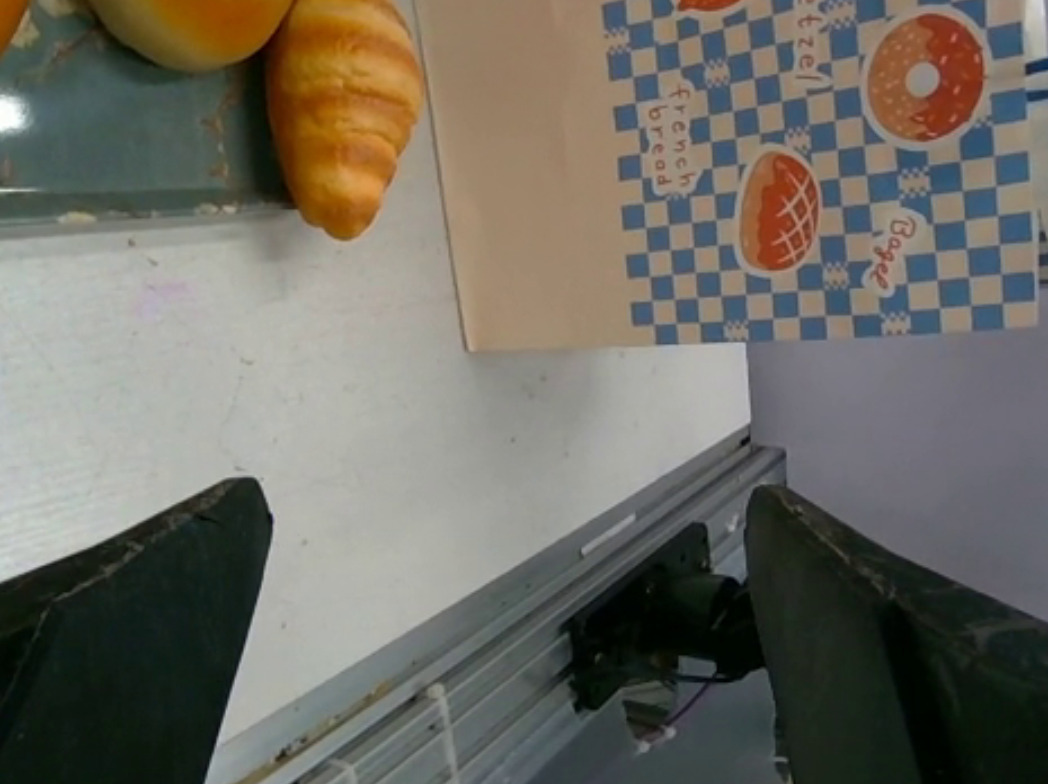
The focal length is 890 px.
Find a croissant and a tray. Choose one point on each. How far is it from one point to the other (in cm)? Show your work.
Croissant: pixel (341, 68), depth ~ 35.0 cm
Tray: pixel (77, 134), depth ~ 31.2 cm
Gap across the image ~ 9.3 cm
Depth gap = 35.0 - 31.2 = 3.8 cm
Straight-line distance = sqrt(gap across the image**2 + depth gap**2) = sqrt(9.3**2 + 3.8**2) = 10.0 cm
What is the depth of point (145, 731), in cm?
10.7
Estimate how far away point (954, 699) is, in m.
0.074
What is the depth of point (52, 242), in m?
0.310
